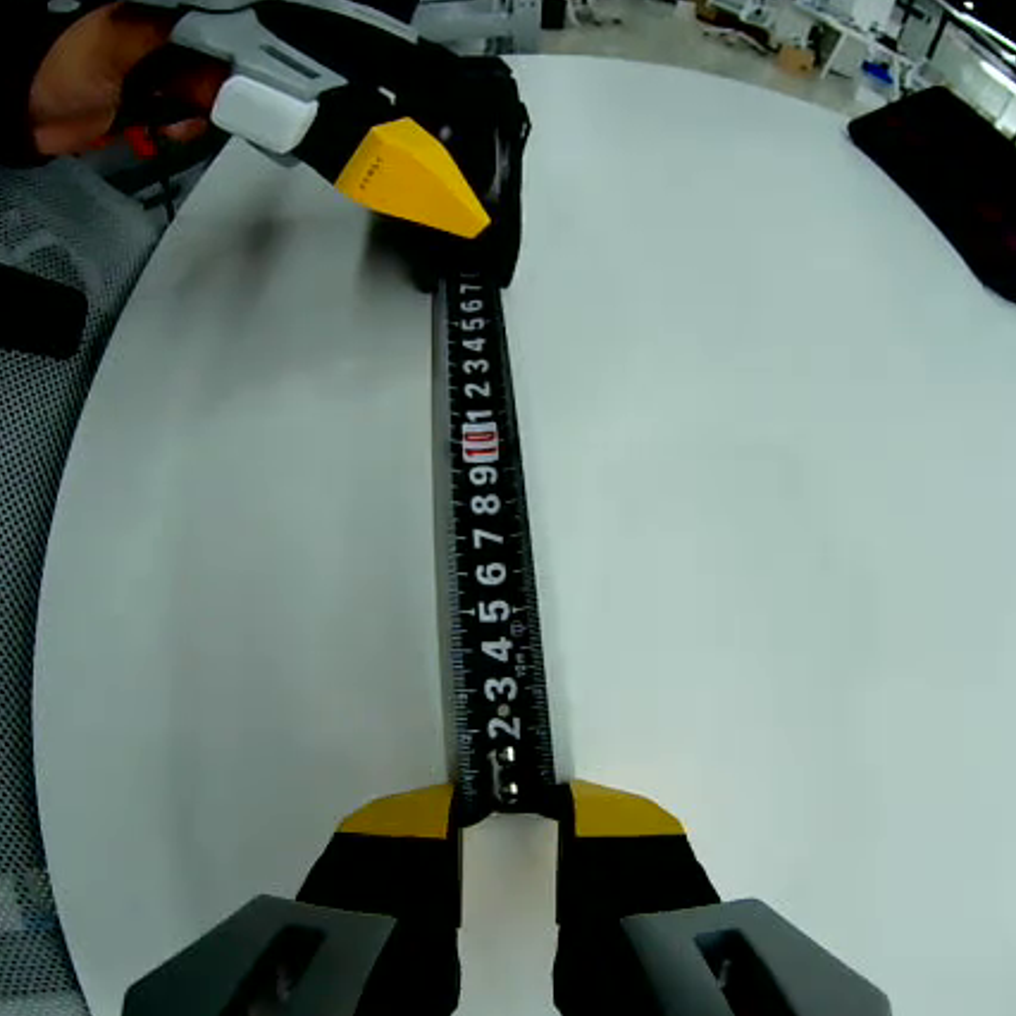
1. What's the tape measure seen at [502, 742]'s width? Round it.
2 cm
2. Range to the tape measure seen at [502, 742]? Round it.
11 cm
